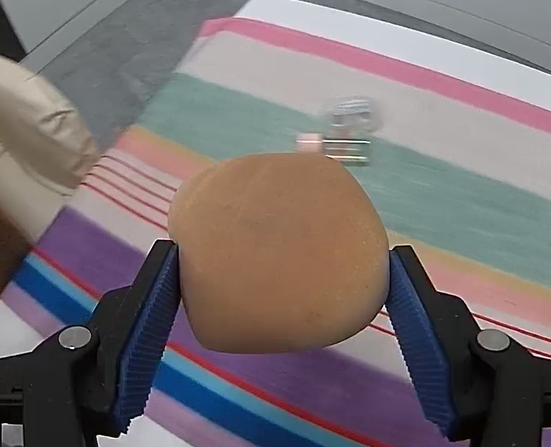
How distant is the point at column 330, row 274 from the point at column 175, row 403? (Unit: cm)
About 23.9 centimetres.
Based on this photo, what's the distance between the point at column 95, row 132 and the point at column 111, row 63? (Unit: cm)
About 26.4 centimetres.
camera-to-point at column 95, row 132 minus camera-to-point at column 175, row 403? (Unit: cm)
About 74.5 centimetres.
The point at column 330, row 274 — depth? (Unit: cm)
About 11.0 centimetres.
The point at column 453, row 318 from the point at column 82, row 201, distance? (Unit: cm)
About 36.9 centimetres.
